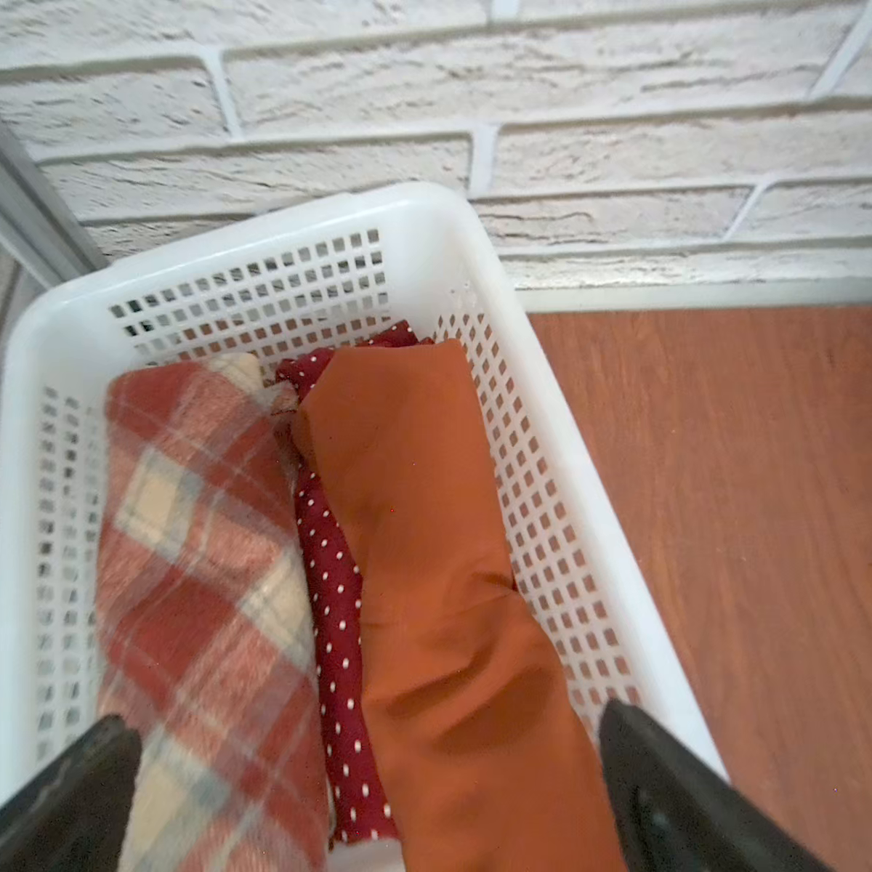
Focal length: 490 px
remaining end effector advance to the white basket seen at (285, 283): 25 centimeters
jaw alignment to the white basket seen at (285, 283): 6 centimeters left, 4 centimeters up
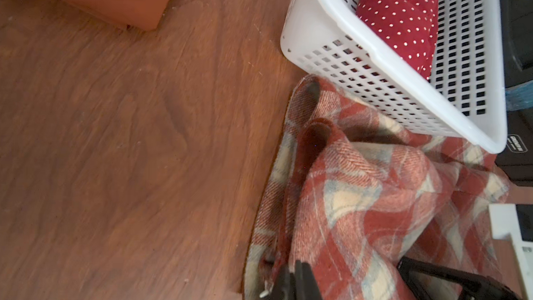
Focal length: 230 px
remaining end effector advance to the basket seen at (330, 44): 12 centimeters
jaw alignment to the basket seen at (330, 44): 2 centimeters right, 7 centimeters up
